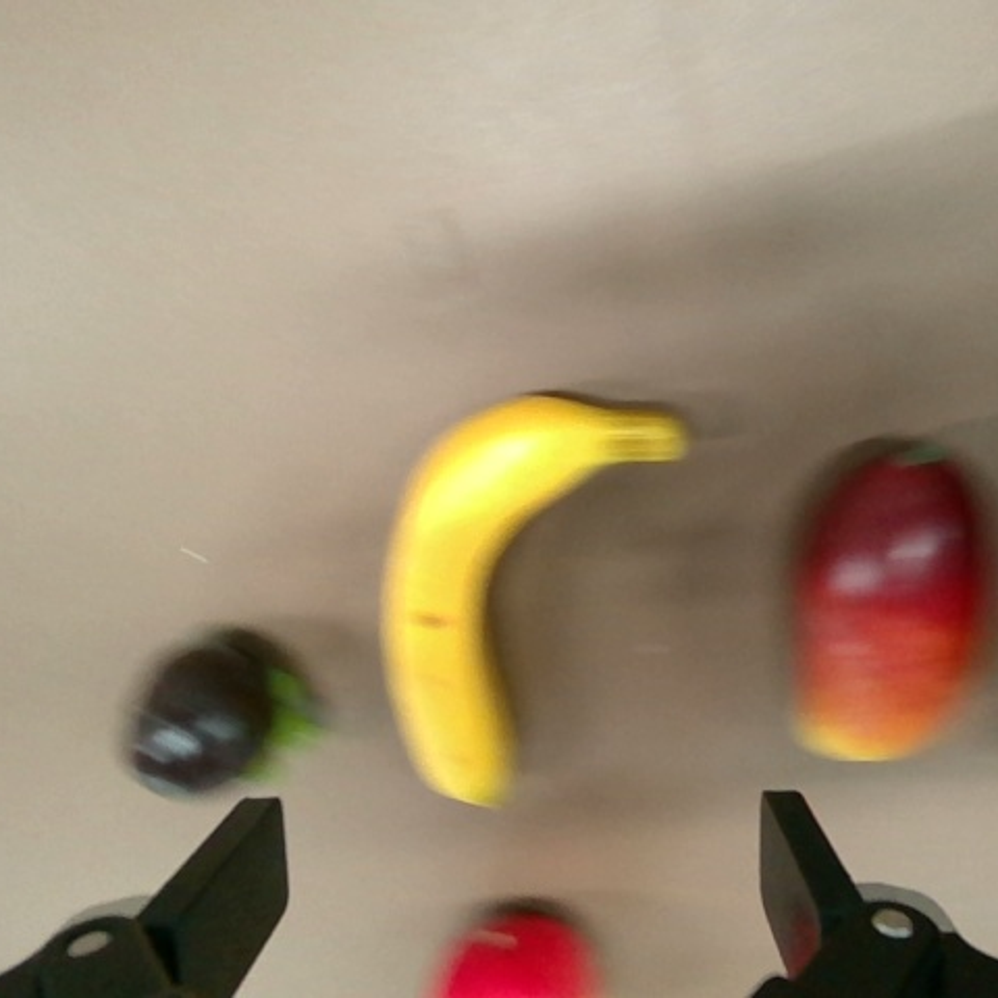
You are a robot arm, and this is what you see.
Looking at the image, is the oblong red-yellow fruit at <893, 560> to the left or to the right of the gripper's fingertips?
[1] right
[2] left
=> 1
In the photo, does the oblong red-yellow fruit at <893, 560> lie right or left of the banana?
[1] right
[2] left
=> 1
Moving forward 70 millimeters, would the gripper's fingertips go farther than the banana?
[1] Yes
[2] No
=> 2
